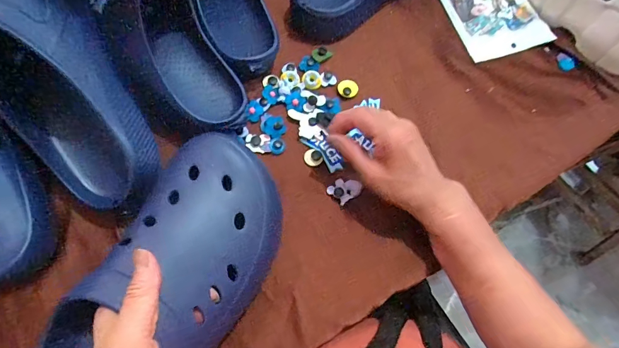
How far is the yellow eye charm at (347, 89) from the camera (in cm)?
46.1
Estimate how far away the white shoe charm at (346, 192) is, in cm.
40.5
